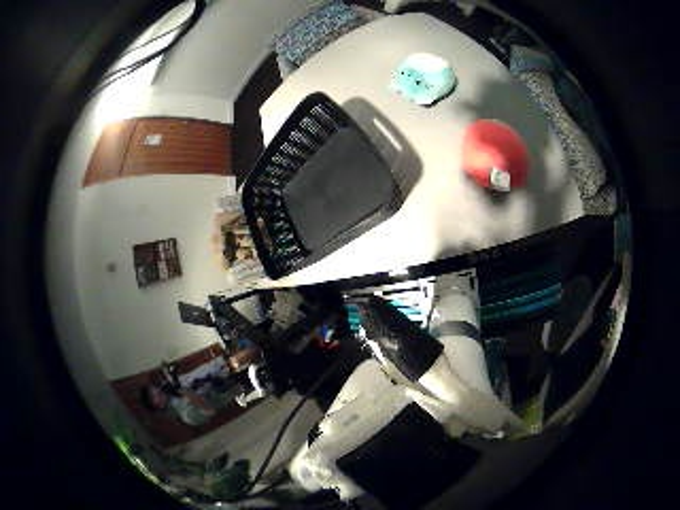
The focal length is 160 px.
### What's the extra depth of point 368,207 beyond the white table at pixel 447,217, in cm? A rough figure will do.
9

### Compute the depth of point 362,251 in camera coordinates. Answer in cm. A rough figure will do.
38

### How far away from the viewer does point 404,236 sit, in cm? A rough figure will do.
32

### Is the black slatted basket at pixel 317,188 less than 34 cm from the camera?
no

